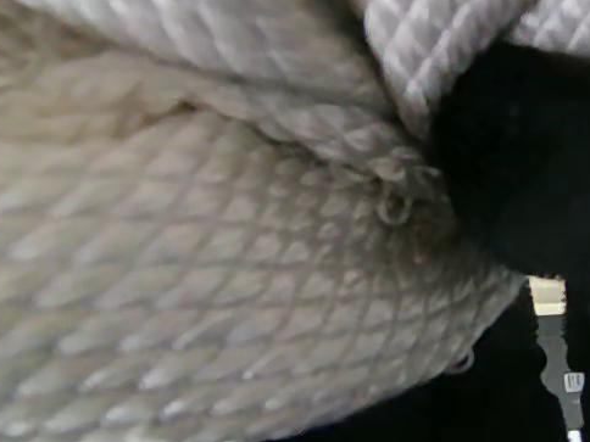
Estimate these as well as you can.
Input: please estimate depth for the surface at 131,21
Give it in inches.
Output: That's 3 in.
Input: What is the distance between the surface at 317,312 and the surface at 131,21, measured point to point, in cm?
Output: About 4 cm, straight-line.
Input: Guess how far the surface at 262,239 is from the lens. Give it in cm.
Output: I'd say 7 cm.
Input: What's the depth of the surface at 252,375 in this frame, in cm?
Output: The surface at 252,375 sits about 7 cm away.
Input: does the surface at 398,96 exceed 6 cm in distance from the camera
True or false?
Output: true
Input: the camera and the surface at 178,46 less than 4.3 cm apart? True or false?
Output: false
